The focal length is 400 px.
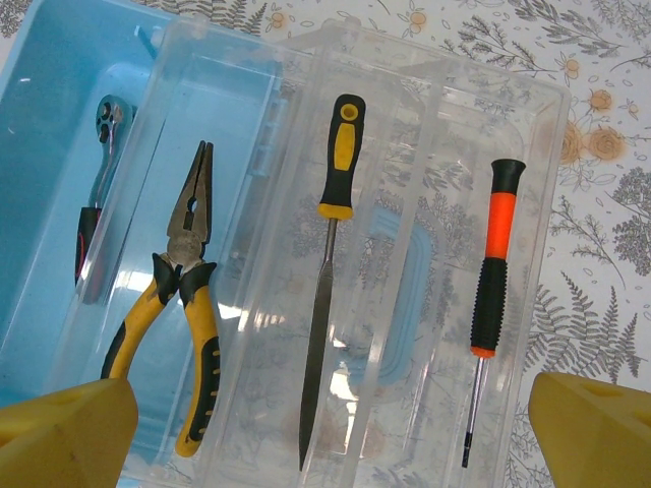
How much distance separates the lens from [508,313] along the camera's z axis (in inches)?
12.06

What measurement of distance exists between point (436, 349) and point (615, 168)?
0.217 m

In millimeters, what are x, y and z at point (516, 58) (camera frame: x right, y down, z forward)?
(160, -158, 336)

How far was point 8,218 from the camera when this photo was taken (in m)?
0.254

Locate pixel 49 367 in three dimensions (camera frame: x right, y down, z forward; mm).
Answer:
(-195, 87, 274)

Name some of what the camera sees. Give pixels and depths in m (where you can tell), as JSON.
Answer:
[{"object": "pliers", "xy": [185, 275], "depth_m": 0.206}, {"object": "packed screwdriver", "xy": [493, 269], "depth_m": 0.186}, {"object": "ratchet", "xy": [105, 169], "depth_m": 0.284}, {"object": "yellow-black file", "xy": [332, 254]}]

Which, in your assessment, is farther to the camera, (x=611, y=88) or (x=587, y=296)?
(x=611, y=88)

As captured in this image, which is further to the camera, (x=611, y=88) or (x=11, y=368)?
(x=611, y=88)

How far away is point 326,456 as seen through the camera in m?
0.281

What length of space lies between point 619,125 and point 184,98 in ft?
1.188

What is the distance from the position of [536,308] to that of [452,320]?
70 mm

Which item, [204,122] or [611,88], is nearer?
[204,122]

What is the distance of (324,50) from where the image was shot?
32.2cm

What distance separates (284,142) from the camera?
0.309 metres

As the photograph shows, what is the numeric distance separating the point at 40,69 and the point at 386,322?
286 millimetres

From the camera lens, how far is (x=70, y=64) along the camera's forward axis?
10.65 inches

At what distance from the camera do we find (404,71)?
0.326m

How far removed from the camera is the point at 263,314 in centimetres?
29.2
